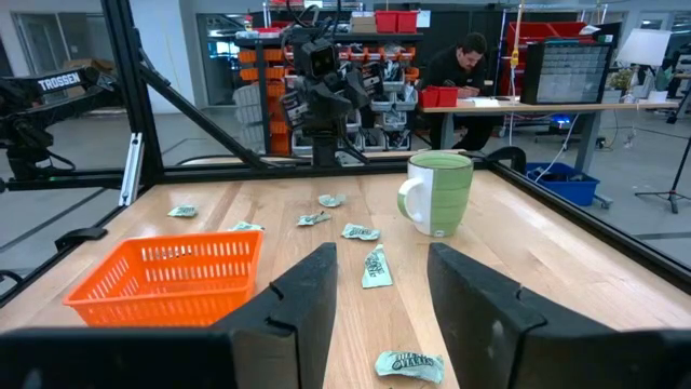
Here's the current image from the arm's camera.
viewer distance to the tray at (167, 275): 389 millimetres
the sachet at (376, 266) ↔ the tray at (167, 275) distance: 237 millimetres
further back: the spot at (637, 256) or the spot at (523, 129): the spot at (523, 129)
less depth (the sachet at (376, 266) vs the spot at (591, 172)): the sachet at (376, 266)
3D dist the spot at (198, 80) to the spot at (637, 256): 5405 millimetres
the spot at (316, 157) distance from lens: 747 millimetres
